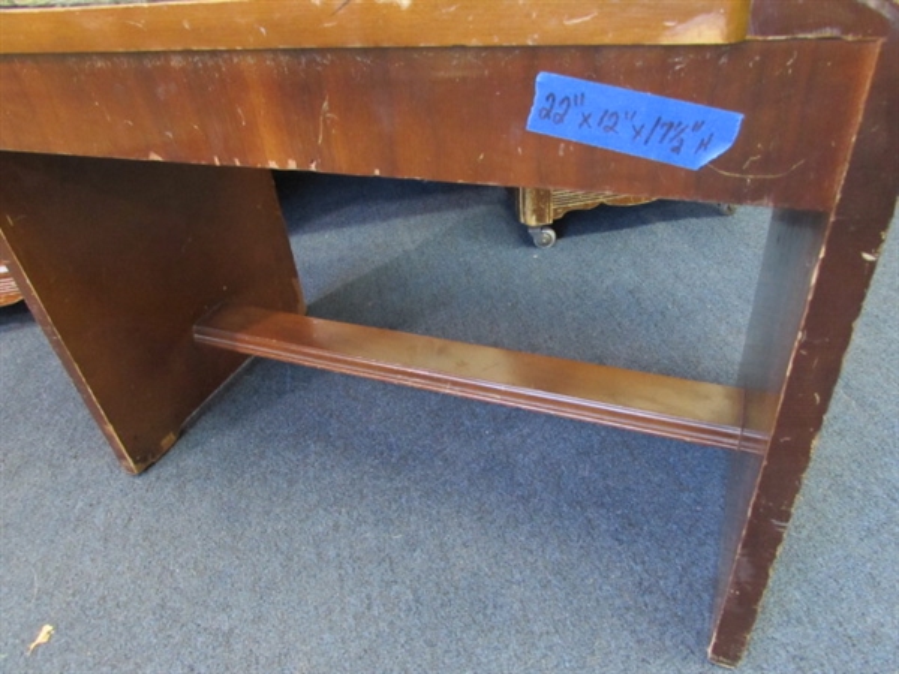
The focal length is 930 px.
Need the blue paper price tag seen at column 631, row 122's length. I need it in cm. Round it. 11
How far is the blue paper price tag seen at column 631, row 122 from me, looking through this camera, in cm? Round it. 51
